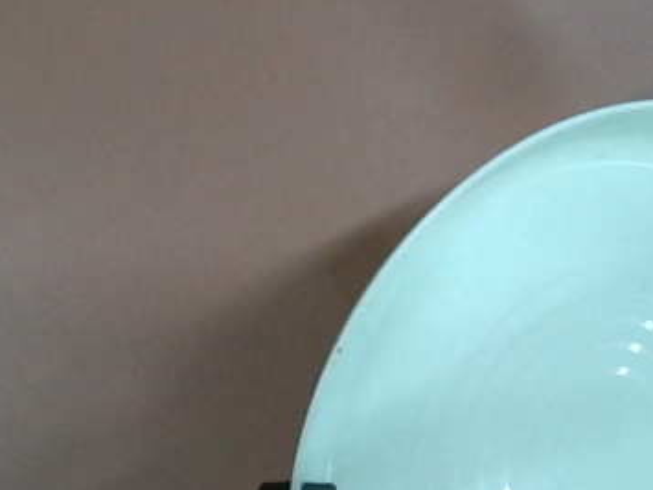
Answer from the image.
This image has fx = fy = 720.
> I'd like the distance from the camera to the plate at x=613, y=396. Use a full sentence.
From the look of it, the plate at x=613, y=396 is 6.9 inches from the camera.
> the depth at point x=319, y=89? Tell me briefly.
Point x=319, y=89 is at a depth of 9.7 inches.
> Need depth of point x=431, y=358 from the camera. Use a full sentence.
The estimated depth of point x=431, y=358 from the camera is 6.3 inches.
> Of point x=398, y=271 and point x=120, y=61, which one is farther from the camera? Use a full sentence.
Of point x=120, y=61 and point x=398, y=271, the more remote from the camera is point x=120, y=61.
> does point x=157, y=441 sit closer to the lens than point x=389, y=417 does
no
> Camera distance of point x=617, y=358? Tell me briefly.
Measured from the camera, point x=617, y=358 is 6.8 inches away.
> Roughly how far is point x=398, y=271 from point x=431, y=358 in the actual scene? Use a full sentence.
Measured in 3D, the distance from point x=398, y=271 to point x=431, y=358 is 0.9 inches.
